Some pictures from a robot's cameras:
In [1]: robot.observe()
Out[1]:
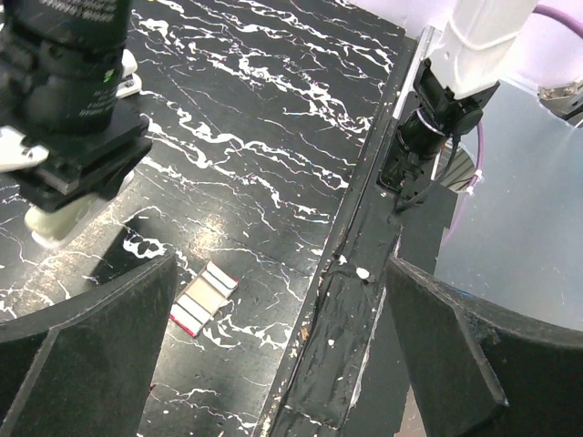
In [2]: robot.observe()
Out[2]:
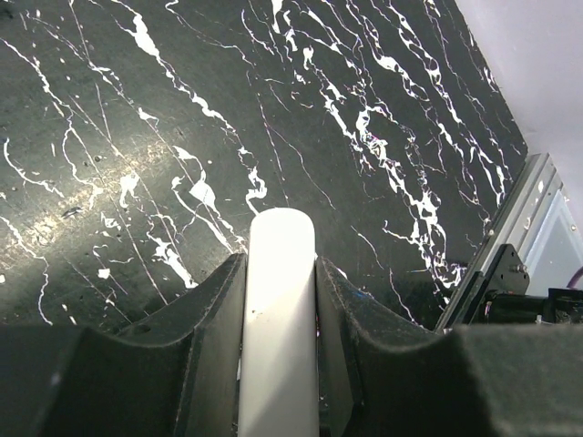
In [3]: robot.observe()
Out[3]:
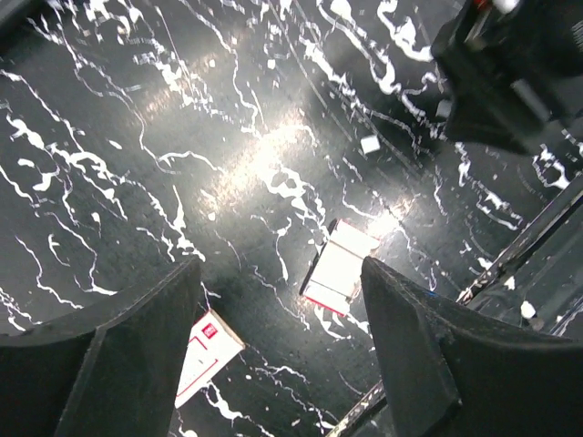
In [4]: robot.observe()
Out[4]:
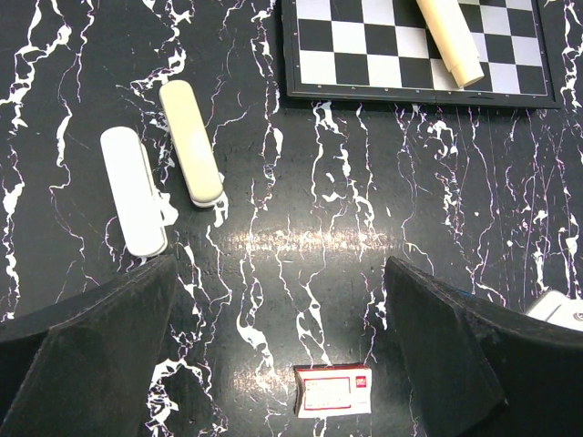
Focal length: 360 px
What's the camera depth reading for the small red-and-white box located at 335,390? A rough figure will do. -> about 31 centimeters
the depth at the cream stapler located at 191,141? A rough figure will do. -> about 30 centimeters
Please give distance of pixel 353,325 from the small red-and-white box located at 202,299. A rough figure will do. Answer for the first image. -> about 17 centimeters
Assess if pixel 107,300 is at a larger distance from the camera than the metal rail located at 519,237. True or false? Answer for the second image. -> false
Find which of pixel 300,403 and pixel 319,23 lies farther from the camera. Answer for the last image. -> pixel 319,23
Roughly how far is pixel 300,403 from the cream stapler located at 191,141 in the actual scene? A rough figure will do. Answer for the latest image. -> about 24 centimeters
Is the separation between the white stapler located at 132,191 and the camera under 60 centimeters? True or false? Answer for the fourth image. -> true
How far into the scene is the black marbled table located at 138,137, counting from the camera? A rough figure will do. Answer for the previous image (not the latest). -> about 29 centimeters
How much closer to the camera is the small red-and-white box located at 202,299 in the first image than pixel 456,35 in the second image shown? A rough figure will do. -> 7 centimeters
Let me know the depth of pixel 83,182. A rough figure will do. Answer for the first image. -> about 22 centimeters
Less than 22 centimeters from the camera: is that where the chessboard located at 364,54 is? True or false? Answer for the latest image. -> false
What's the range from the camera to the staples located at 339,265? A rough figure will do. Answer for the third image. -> about 29 centimeters
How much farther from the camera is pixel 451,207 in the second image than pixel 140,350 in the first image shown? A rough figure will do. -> 28 centimeters
